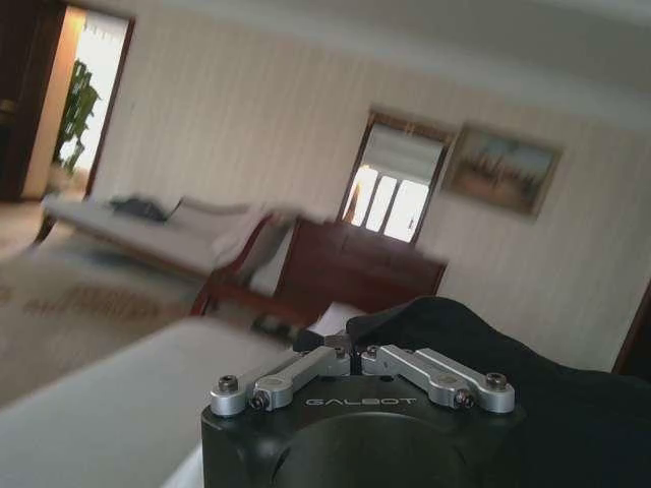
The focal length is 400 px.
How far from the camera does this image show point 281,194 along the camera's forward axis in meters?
3.466

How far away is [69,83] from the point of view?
3906 mm

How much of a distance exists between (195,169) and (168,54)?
1047 millimetres

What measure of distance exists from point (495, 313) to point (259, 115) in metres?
2.566

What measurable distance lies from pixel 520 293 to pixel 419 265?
0.906 meters

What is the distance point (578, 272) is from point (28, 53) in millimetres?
5035

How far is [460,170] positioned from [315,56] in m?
1.522

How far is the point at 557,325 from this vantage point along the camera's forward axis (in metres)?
3.138

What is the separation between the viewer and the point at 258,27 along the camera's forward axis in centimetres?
340.2

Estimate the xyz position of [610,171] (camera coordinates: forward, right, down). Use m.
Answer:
(3.015, 2.144, -0.576)

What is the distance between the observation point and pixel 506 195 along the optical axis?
10.328 feet

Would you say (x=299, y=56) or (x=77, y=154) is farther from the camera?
(x=77, y=154)

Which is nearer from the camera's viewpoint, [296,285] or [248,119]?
[296,285]

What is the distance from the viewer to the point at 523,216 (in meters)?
3.136

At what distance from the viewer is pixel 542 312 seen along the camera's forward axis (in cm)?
316.1

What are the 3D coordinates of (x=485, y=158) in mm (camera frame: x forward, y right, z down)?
(3159, 1249, -707)

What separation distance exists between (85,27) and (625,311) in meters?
5.263

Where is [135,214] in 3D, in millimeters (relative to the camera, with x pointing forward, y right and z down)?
(3220, -1544, -270)

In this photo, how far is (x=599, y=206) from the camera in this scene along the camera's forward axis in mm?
3048

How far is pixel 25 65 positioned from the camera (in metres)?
3.571

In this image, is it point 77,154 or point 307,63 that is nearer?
point 307,63
